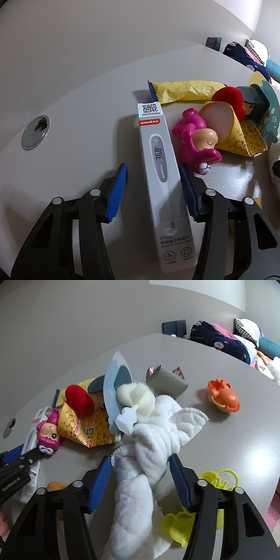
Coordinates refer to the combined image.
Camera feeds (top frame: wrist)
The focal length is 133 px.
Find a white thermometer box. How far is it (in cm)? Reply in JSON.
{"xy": [164, 183], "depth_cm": 9.3}
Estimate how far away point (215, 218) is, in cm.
5.4
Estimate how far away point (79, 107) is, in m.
0.170
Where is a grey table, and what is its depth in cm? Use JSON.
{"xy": [77, 129], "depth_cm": 14.8}
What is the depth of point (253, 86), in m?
0.144
